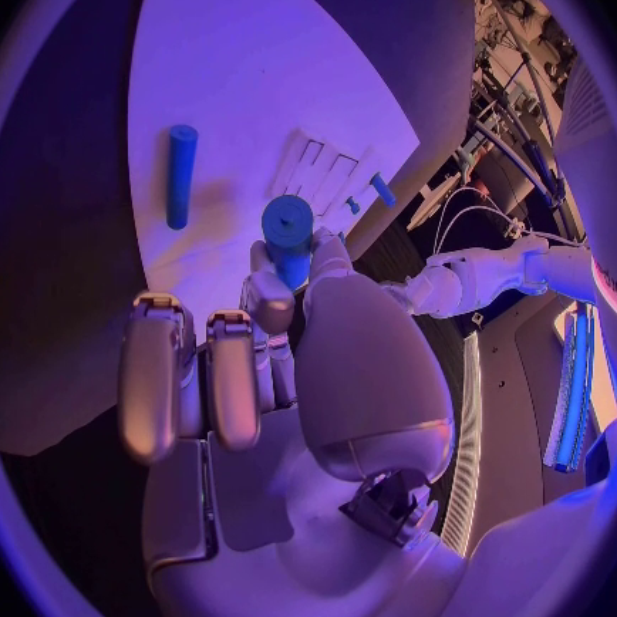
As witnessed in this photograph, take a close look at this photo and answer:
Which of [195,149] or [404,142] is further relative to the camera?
[404,142]

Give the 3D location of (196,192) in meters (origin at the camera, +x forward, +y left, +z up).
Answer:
(0.104, 0.074, 0.061)

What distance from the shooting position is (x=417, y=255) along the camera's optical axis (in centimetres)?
232.5

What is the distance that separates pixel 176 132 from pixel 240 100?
38mm

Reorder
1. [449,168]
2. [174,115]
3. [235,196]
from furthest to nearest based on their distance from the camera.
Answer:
[449,168] > [235,196] > [174,115]

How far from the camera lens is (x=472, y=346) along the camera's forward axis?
2.35 metres

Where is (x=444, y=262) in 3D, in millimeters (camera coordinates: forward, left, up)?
(341, -288, 75)

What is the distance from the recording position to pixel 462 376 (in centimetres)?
209.1

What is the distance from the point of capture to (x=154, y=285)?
0.13 metres

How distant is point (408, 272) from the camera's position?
2.01 metres

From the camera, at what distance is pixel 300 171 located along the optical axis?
5.50 inches

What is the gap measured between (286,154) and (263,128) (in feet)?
0.11

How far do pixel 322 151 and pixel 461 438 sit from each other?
2496 mm

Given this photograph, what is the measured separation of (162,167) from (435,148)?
0.53 meters

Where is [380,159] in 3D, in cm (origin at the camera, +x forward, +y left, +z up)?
(22.6, -10.3, 16.6)

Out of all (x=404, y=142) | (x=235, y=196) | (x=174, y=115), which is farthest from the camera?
(x=404, y=142)

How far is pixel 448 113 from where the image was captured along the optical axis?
8.83 inches

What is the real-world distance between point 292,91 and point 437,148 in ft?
1.51

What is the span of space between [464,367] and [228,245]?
126.12 inches

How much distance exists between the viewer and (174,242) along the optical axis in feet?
0.40

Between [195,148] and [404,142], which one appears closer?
[195,148]

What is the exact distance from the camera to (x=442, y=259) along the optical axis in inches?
13.16

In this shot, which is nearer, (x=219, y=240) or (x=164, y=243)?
(x=164, y=243)
